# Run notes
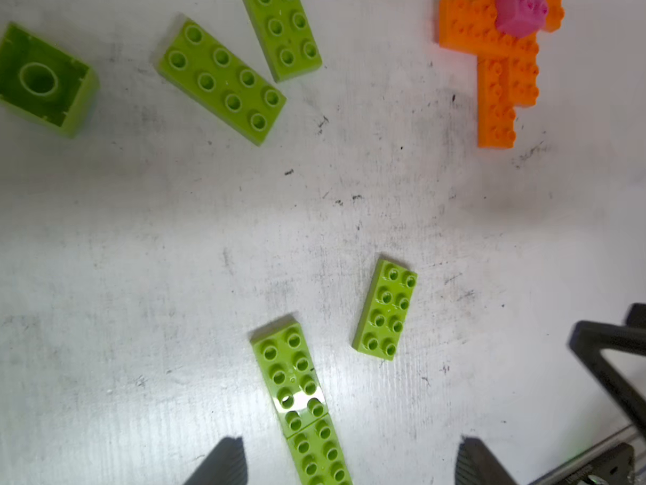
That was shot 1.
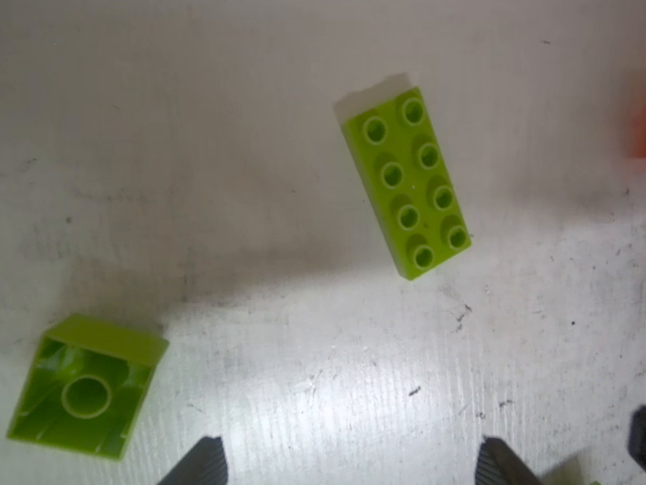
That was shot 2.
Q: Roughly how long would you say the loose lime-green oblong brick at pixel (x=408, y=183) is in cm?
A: 7.0 cm
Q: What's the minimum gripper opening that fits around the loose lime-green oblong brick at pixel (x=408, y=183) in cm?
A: 3.1 cm
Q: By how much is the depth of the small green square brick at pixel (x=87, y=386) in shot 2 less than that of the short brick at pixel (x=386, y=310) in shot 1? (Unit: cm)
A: 14.4 cm
